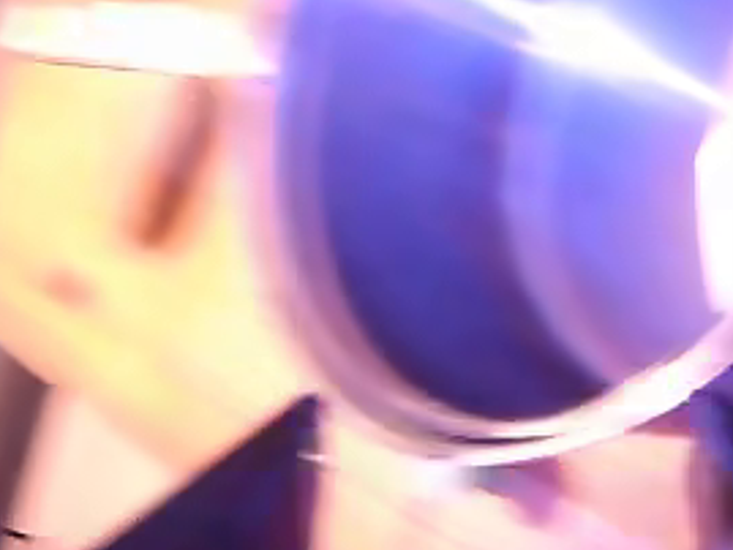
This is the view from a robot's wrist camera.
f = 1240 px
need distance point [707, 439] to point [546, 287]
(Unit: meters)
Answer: about 0.343 m
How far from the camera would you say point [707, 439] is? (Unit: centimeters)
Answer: about 12.3 cm
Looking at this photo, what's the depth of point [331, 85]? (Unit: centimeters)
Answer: about 43.1 cm
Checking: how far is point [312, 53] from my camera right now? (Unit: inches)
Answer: about 16.8 in
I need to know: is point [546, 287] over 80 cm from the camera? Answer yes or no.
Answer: no
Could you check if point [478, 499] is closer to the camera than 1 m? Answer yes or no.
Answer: yes
